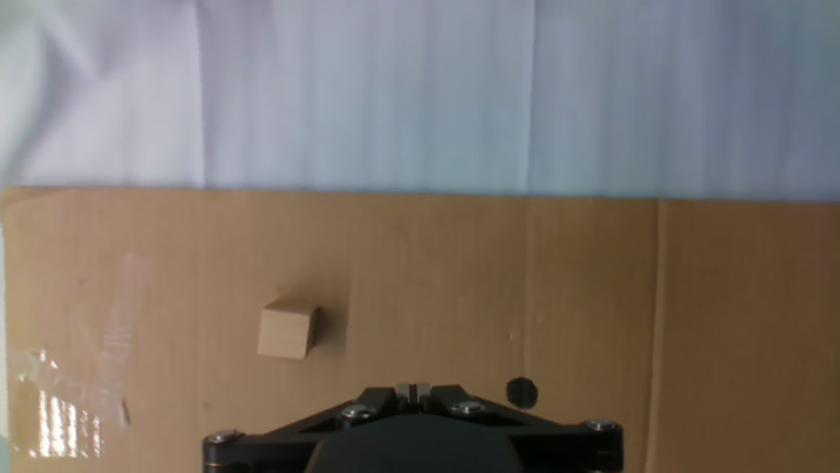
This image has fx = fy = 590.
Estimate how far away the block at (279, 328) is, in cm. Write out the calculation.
Physical size ≈ 3.3 cm
Edge pixels: (260, 325), (312, 334)
Apparent size = √((312 − 260)² + (334 − 325)²) = 53 px
Distance from the camera = focal length × physical size / apparent size = 590 × 3.3 / 53 = 36.7 cm
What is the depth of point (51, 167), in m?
0.394
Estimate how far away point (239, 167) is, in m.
0.397
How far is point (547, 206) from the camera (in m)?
0.396
